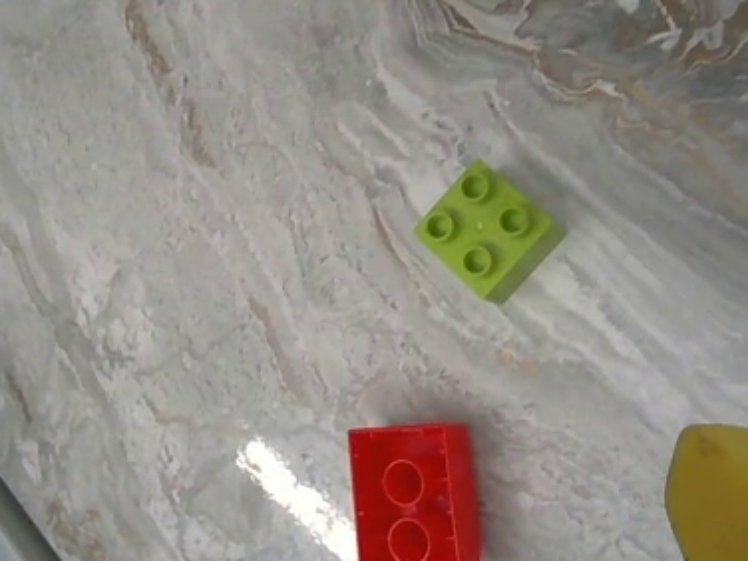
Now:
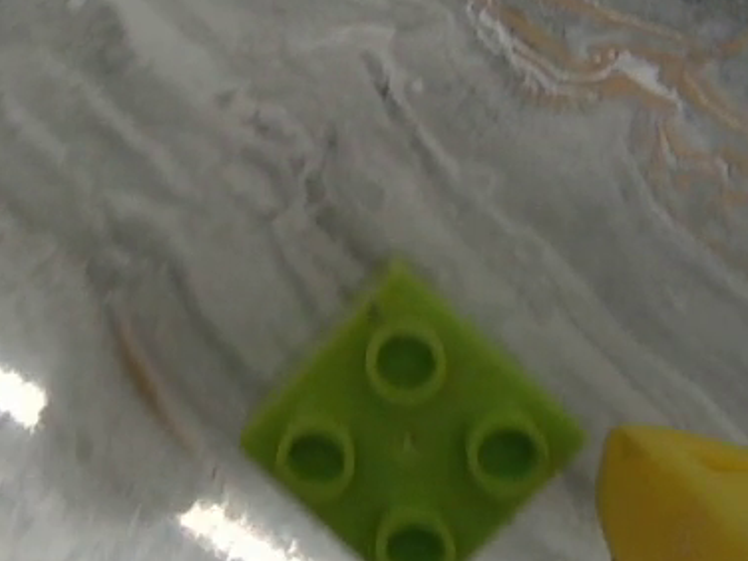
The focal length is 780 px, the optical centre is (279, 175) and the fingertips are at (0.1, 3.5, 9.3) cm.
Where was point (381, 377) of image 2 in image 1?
[464, 193]
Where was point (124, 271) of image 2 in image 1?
[381, 189]
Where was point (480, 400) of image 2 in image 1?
[502, 201]
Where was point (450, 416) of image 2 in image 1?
[492, 209]
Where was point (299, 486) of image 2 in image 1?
[430, 241]
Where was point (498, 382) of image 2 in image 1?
[510, 196]
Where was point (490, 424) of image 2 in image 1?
[505, 209]
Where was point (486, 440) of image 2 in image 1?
[503, 214]
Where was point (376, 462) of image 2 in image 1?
[461, 225]
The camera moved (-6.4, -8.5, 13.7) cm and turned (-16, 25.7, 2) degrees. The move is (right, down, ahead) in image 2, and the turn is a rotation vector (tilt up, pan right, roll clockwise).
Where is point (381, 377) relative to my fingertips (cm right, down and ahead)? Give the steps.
Match in image 1: (464, 193)
Lens distortion: small
Corrected for the turn = (464, 193) rotated by (16, -25.7, -2) degrees = (103, -33)
Parallax in y = -33 - 377 = -410 px
Pixels from centre = -33 - 175 = -208 px
Depth = (focal length * move down - pixels from centre * move ahead) / parallax = (780 * (-8.5) - (-208) * 13.7) / (-410) = (-6630 - (-2849.6)) / (-410) = -3780.4 / (-410) = 9.2 cm
Right of the camera = (x - centre x) * depth / focal length = (381 - 279) * 9.2 / 780 = 1.2 cm
Down from the camera = (y - centre y) * depth / focal length = (377 - 175) * 9.2 / 780 = 2.4 cm
From the fingertips = (right, down, depth) - fingertips = (1.2, 2.4, 9.2) - (0.1, 3.5, 9.3) = (1.1, -1.1, -0.1) cm
Between the fingers? maybe
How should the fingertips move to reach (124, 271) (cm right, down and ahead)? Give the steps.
Match in image 1: (381, 189)
Lens distortion: small
Corrected for the turn = (381, 189) rotated by (16, -25.7, -2) degrees = (13, -39)
Parallax in y = -39 - 271 = -310 px
Pixels from centre = -39 - 175 = -214 px
Depth = (focal length * move down - pixels from centre * move ahead) / parallax = (780 * (-8.5) - (-214) * 13.7) / (-310) = (-6630 - (-2931.8)) / (-310) = -3698.2 / (-310) = 11.9 cm
Right of the camera = (x - centre x) * depth / focal length = (124 - 279) * 11.9 / 780 = -2.4 cm
Down from the camera = (y - centre y) * depth / focal length = (271 - 175) * 11.9 / 780 = 1.5 cm
From the fingertips = (right, down, depth) - fingertips = (-2.4, 1.5, 11.9) - (0.1, 3.5, 9.3) = (-2.5, -2.0, 2.6) cm
Between the fingers? no
